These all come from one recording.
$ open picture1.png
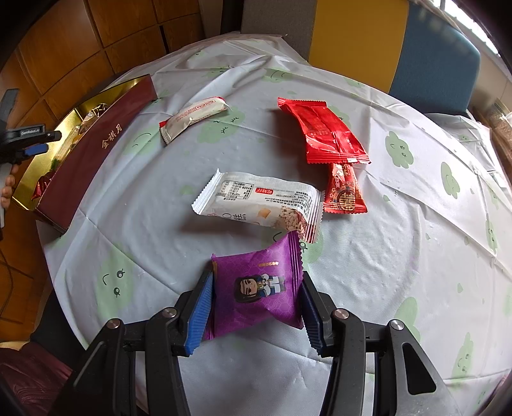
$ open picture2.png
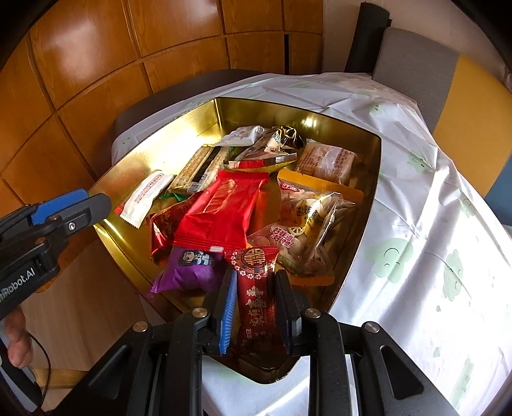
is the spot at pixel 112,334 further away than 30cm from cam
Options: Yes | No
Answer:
Yes
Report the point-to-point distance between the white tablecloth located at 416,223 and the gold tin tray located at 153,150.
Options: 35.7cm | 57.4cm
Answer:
35.7cm
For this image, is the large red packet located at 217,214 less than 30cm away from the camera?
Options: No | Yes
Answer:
Yes
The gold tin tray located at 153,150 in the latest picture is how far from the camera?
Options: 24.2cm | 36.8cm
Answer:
24.2cm
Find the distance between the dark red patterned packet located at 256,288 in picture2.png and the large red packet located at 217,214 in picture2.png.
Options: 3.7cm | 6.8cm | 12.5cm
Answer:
6.8cm
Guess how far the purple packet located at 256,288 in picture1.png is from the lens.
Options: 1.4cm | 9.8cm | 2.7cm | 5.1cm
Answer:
9.8cm
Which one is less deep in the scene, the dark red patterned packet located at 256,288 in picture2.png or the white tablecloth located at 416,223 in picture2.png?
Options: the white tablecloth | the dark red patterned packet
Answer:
the dark red patterned packet
